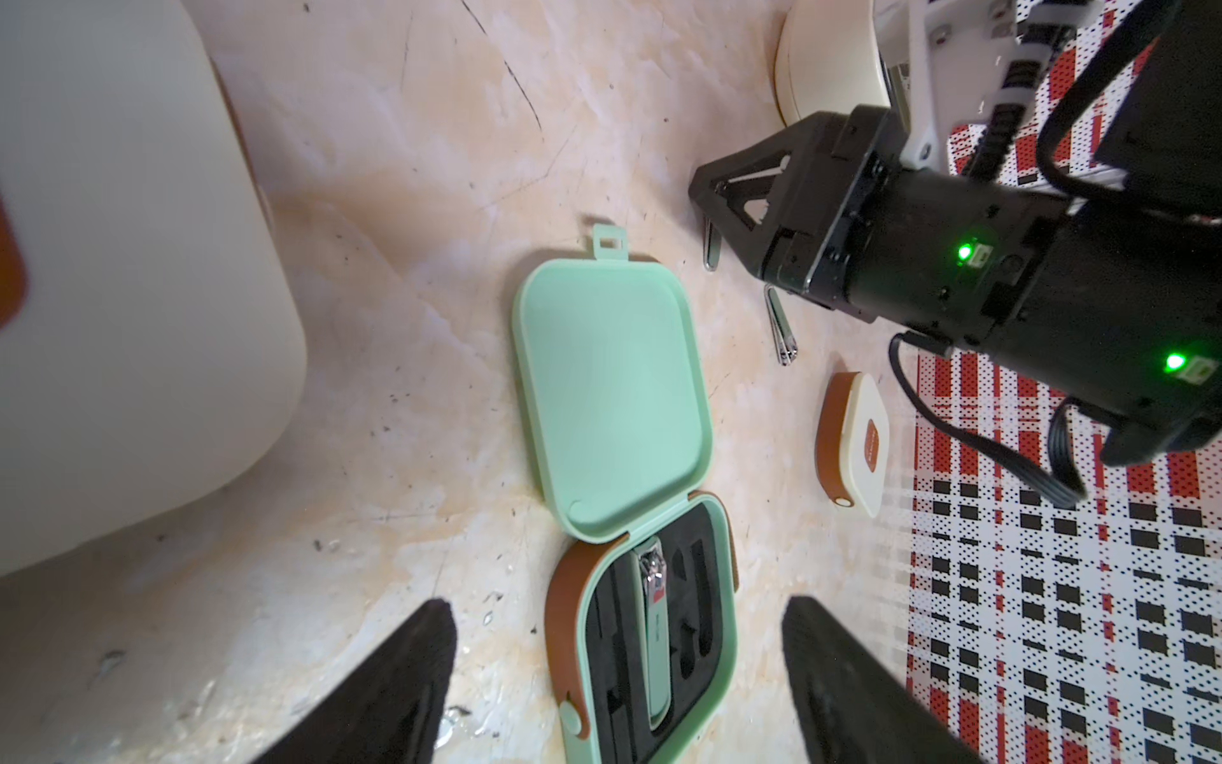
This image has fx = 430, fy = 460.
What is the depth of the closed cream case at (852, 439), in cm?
35.4
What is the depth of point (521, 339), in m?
0.153
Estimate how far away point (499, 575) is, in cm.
15.3
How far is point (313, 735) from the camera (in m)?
0.060
